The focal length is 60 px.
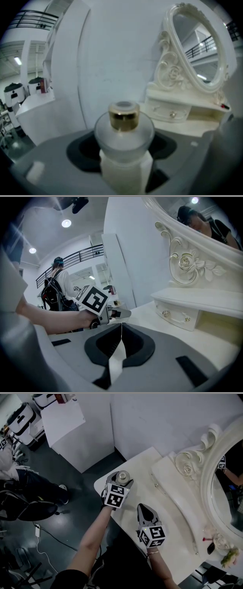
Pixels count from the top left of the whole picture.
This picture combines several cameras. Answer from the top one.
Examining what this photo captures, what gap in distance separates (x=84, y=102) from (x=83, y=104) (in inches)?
1.80

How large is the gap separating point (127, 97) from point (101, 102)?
8.98 inches

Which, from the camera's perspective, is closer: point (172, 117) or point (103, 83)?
point (172, 117)

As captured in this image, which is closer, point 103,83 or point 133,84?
point 133,84

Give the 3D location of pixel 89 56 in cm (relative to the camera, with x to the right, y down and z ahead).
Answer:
(-26.7, -34.4, 40.5)

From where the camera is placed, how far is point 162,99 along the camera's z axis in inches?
6.45

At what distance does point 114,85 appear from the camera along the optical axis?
1.304 feet

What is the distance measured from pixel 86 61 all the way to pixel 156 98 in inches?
22.51

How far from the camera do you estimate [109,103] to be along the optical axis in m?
0.451

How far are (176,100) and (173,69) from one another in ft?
0.539

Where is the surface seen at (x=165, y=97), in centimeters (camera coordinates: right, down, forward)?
(14.7, 0.0, 17.1)

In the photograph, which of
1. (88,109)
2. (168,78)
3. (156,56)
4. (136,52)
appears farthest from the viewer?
(88,109)

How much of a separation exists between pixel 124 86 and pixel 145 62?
191mm

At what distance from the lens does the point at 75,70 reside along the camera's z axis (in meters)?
0.472

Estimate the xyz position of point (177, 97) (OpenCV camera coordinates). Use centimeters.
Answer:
(21.4, 0.0, 17.7)

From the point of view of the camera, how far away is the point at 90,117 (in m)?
0.588

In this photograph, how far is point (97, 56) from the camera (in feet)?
1.256

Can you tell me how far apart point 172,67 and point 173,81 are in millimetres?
66

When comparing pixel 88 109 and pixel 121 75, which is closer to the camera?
pixel 121 75

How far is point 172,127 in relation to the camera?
155mm

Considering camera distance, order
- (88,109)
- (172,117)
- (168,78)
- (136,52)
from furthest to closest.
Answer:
(88,109) > (136,52) > (168,78) > (172,117)

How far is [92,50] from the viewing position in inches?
15.16

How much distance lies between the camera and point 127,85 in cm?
36.6
